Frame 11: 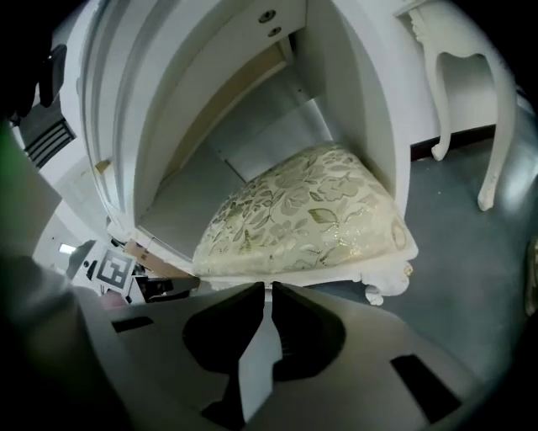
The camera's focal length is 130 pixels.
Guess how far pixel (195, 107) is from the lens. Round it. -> 12 cm.
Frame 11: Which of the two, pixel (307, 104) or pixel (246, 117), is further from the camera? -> Pixel (246, 117).
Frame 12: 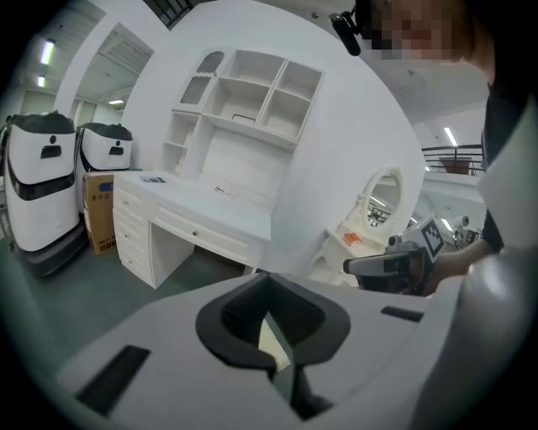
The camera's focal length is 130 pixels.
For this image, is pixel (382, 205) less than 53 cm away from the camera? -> No.
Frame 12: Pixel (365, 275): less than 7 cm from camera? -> No.
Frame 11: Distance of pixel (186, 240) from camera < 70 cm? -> Yes.
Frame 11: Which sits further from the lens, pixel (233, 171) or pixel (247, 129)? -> Pixel (233, 171).
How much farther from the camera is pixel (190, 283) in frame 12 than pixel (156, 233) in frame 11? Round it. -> 53 cm.
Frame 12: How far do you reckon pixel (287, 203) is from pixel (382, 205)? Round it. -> 104 cm.
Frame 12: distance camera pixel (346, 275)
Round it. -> 76 cm.
